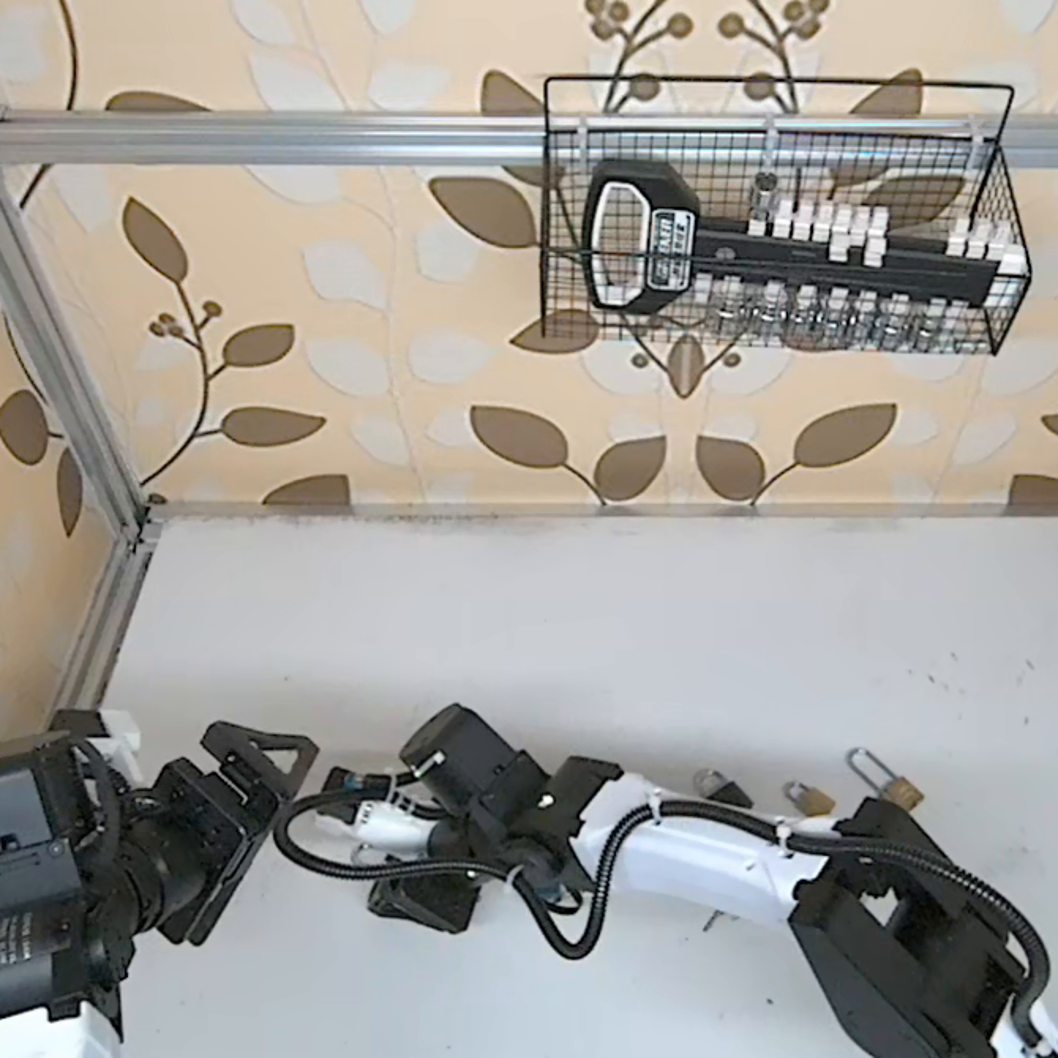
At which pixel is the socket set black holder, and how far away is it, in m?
(821, 256), 0.839 m
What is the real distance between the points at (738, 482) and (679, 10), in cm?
48.2
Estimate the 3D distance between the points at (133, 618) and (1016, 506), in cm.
93.5
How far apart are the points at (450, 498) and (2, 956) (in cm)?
81.6
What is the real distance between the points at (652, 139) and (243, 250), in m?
0.38
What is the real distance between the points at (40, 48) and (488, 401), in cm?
46.8
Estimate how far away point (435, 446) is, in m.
1.21
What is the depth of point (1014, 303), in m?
0.86
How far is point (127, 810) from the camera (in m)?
0.65
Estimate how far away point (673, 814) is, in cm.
69.4
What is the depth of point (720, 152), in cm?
93.3
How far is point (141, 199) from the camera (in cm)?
100.3
